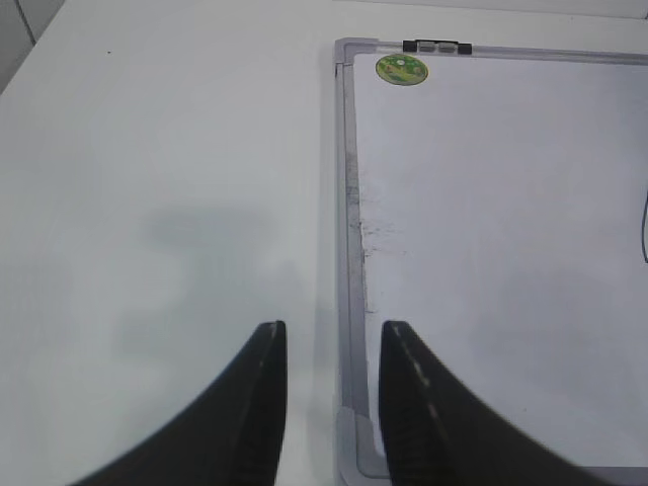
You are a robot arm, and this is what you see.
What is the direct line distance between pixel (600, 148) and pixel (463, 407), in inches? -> About 17.9 inches apart.
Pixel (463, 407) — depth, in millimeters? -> It's about 81 millimeters away.
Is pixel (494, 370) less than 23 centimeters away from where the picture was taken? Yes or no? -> No
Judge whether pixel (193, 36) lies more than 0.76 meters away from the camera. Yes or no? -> No
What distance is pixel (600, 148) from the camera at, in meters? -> Somewhere near 0.459 meters.
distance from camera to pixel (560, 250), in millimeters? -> I'd estimate 384 millimeters.
